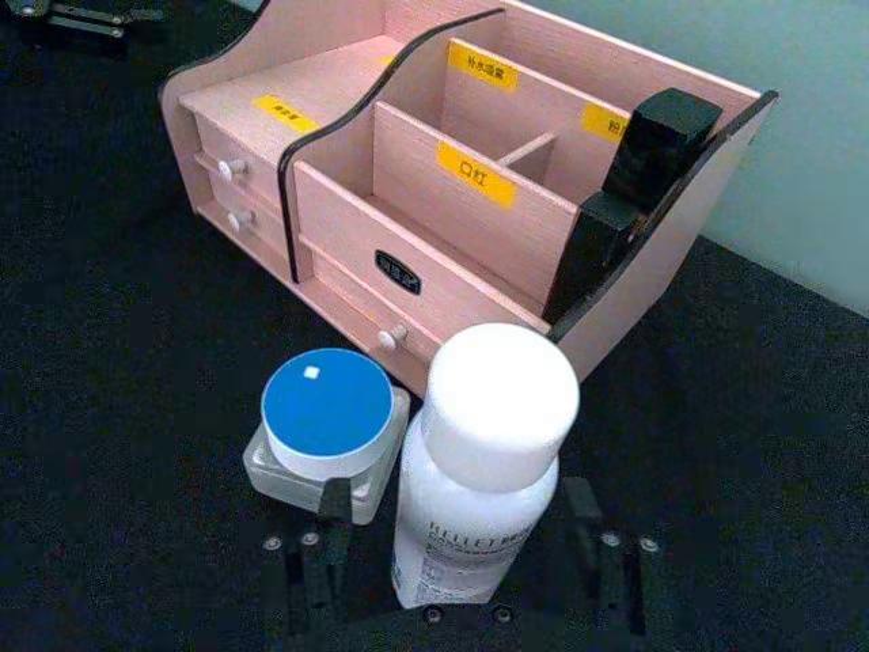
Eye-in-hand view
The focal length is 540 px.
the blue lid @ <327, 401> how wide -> 0.052 m
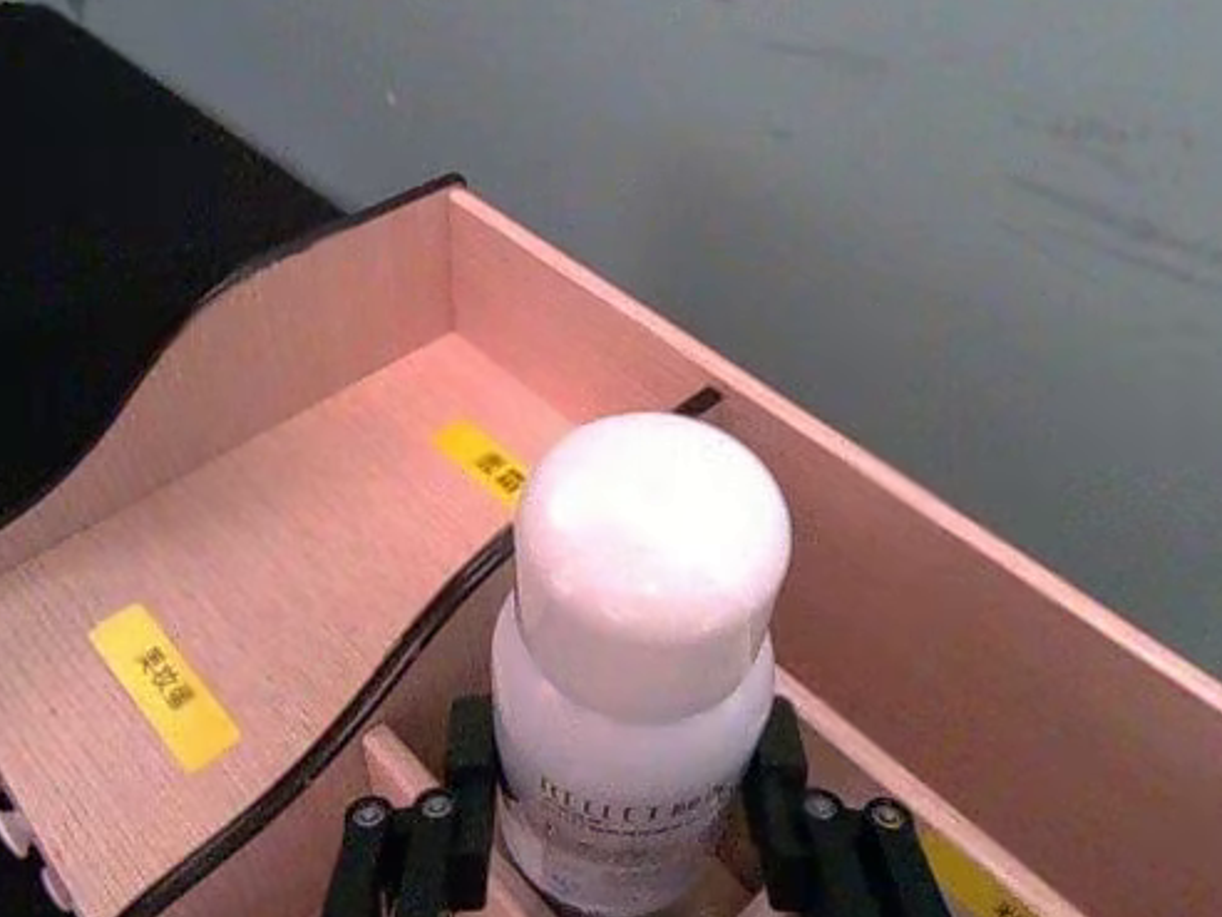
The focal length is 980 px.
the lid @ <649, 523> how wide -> 0.033 m
